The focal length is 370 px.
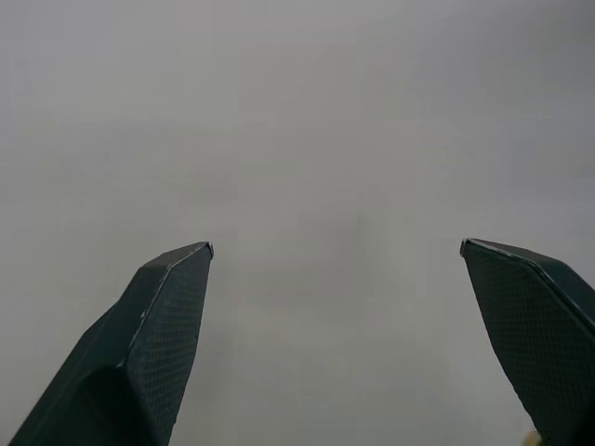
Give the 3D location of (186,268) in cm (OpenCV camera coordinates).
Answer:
(-2.3, 1.0, 7.9)

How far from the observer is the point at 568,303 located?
0.204 feet

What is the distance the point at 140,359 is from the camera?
59 mm

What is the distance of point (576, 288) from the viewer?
0.07 meters

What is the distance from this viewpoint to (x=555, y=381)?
0.07m

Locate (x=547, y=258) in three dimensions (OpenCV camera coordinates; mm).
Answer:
(50, 7, 72)

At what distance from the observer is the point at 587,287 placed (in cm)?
6.5

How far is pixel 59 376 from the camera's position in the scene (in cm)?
5.5

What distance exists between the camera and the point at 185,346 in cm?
7.4

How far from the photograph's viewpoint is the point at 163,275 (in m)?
0.07

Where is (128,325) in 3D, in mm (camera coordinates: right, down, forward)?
(-27, 17, 59)

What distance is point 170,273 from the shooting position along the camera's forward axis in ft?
0.23
